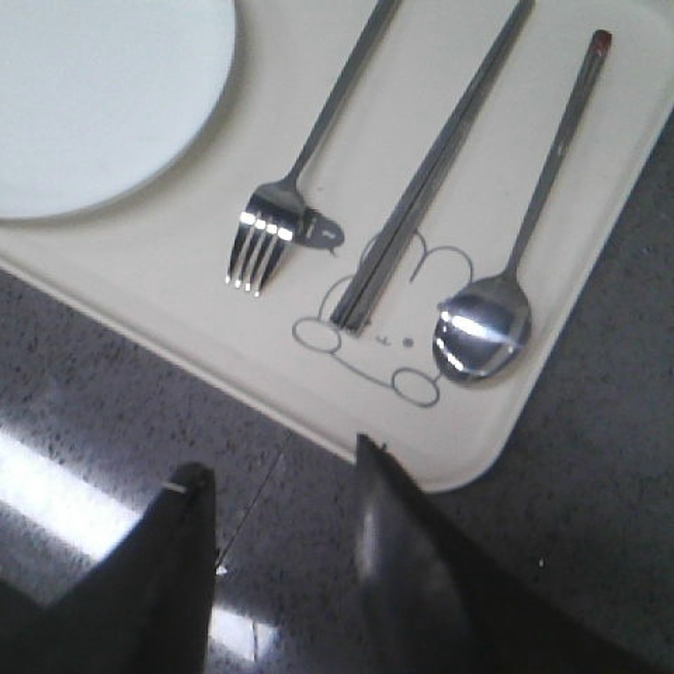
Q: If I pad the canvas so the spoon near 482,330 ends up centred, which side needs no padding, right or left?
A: left
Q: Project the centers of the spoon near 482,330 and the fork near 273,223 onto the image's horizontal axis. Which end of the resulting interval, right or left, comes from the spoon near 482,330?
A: right
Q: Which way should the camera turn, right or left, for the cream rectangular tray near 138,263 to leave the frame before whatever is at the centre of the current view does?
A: right
